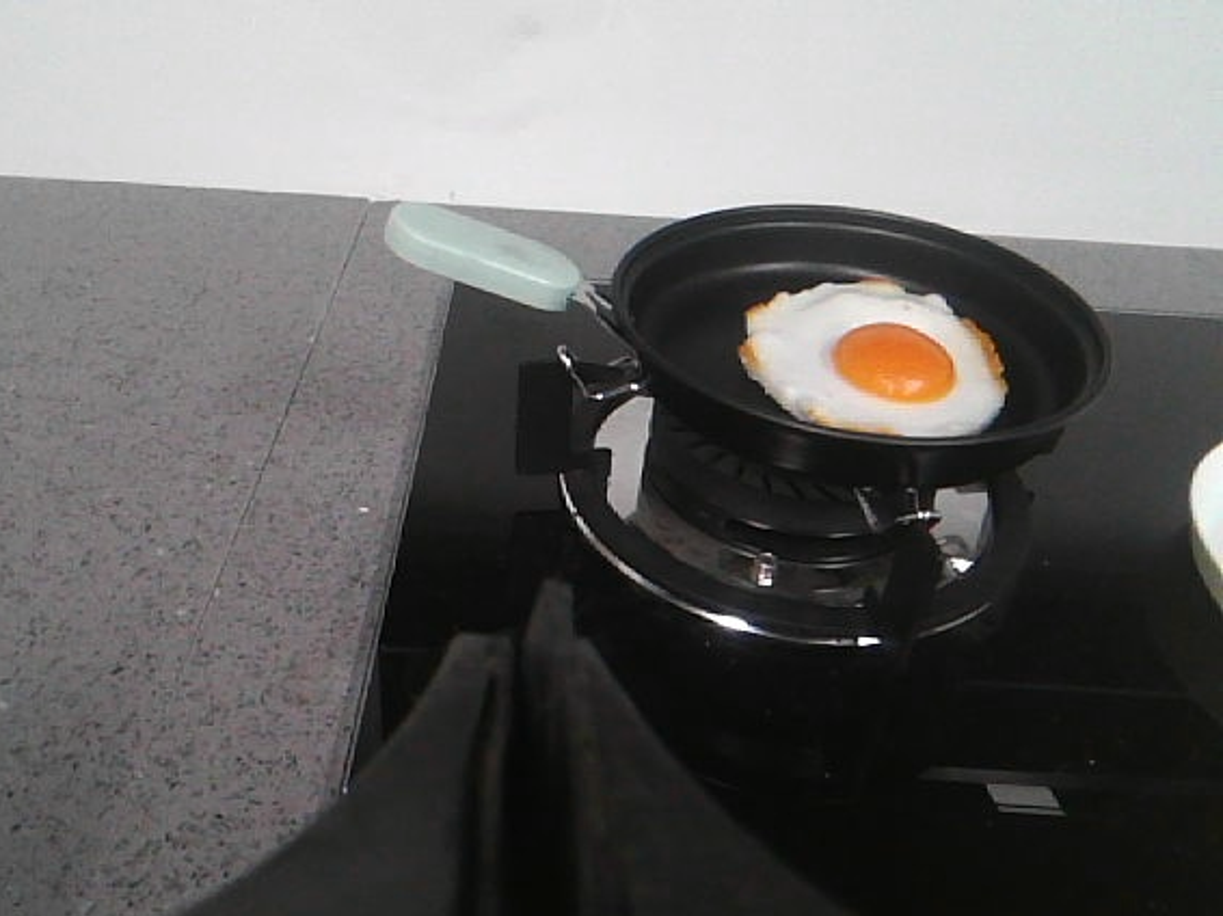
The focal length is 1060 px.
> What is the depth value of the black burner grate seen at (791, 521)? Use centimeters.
Around 36.4 cm.
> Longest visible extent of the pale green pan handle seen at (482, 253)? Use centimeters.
Around 7.2 cm.
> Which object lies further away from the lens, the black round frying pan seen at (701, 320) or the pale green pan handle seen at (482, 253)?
The black round frying pan.
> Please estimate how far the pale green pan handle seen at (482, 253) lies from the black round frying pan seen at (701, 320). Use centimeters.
Around 10.4 cm.
